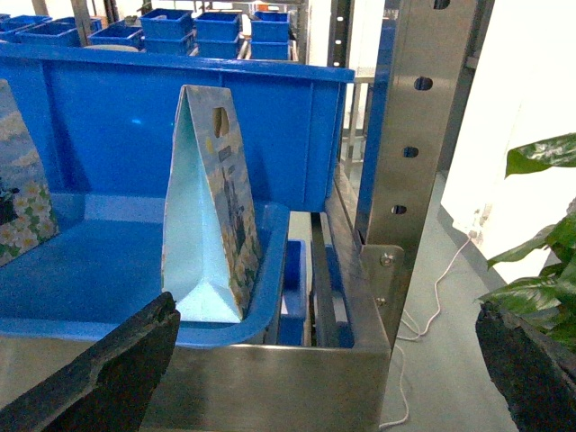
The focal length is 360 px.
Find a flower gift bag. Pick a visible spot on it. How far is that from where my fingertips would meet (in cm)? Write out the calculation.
Where the fingertips would meet: at (327, 304), depth ≈ 10.1 cm
Flower gift bag: at (211, 206), depth ≈ 25.8 cm
Forward = object depth - fingertip depth = 25.8 - 10.1 = 15.7 cm
Right of the fingertips ≈ -6.8 cm
Down from the fingertips ≈ -3.5 cm
Distance = sqrt(forward^2 + right^2 + down^2) = sqrt(15.7^2 + (-6.8)^2 + (-3.5)^2) = 17.5 cm
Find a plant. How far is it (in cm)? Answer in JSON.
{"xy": [560, 241], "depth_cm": 97.0}
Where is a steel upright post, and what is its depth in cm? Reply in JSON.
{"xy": [404, 145], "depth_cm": 29.3}
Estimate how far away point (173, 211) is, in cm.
25.4
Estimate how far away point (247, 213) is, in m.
0.331
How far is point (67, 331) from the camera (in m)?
0.221
